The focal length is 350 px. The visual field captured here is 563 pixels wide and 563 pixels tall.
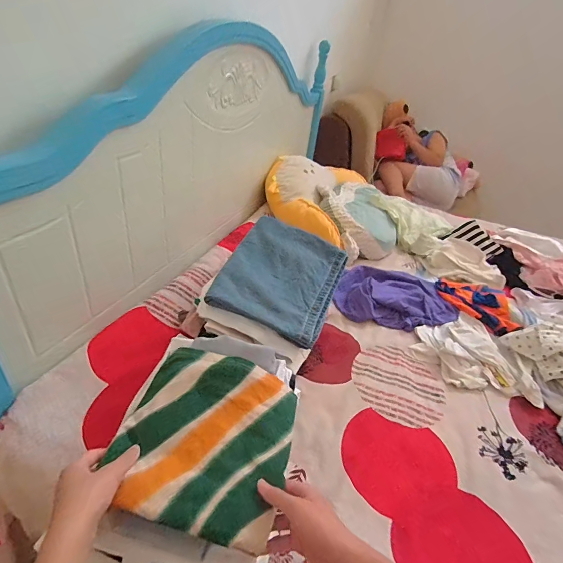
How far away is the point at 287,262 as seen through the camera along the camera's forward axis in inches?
33.46

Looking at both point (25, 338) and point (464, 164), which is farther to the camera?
point (464, 164)

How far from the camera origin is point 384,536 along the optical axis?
0.570 metres

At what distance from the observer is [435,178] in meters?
2.160

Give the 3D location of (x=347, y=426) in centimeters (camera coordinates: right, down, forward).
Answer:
(13.9, 30.3, 73.3)

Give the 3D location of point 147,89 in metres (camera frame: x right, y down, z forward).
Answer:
(-0.271, -0.388, 0.709)

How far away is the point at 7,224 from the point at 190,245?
53.7cm

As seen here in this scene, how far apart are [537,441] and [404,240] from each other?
841 millimetres

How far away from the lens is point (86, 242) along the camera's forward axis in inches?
27.25

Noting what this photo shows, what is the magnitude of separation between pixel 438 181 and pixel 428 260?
108.0 cm

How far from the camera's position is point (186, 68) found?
2.560 feet

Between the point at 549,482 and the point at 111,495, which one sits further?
the point at 549,482

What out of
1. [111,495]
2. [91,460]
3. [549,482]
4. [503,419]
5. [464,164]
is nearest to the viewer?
[111,495]

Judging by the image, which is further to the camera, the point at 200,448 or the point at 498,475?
the point at 498,475

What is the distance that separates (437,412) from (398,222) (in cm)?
86.1

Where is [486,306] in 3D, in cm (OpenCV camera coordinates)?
(63.6, 7.7, 108.9)

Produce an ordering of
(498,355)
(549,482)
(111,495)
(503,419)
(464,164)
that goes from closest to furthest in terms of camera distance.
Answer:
(111,495)
(549,482)
(503,419)
(498,355)
(464,164)

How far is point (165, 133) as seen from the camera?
0.795m

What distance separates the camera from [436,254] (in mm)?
1285

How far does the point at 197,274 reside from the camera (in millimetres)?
1006

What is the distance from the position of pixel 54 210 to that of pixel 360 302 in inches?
30.86

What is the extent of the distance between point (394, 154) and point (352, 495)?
2300 mm

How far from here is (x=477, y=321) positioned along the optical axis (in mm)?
1044
